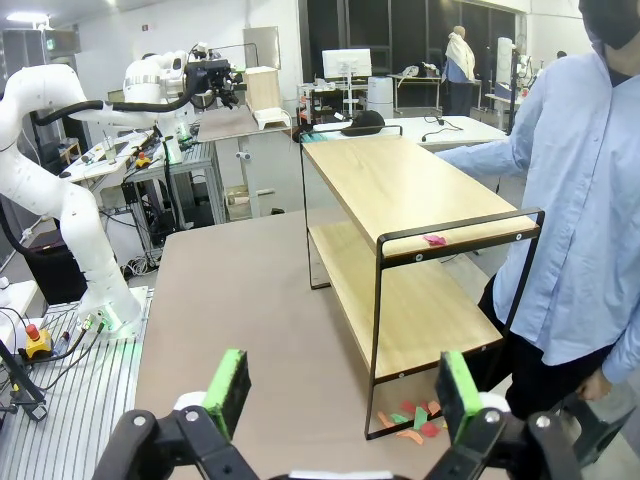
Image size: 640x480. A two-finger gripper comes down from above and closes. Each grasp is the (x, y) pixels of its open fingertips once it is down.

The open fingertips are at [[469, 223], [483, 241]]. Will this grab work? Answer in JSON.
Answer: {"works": true}

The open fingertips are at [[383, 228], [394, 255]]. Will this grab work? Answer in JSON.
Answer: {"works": false, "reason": "off_balance"}

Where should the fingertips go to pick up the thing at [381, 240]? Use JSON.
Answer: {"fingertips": [[439, 219], [472, 248]]}

